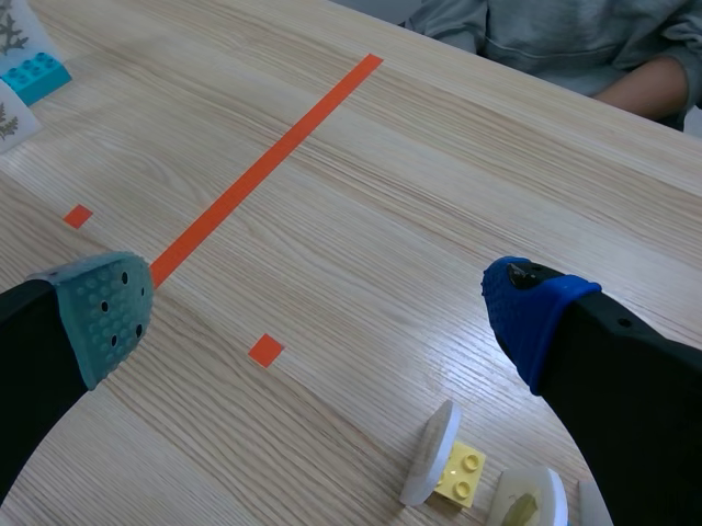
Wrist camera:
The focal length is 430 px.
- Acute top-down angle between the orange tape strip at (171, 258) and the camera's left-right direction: 55 degrees
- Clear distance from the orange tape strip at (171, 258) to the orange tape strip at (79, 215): 8.4 centimeters
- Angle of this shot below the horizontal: 61 degrees
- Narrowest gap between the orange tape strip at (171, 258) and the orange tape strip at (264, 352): 9.7 centimeters
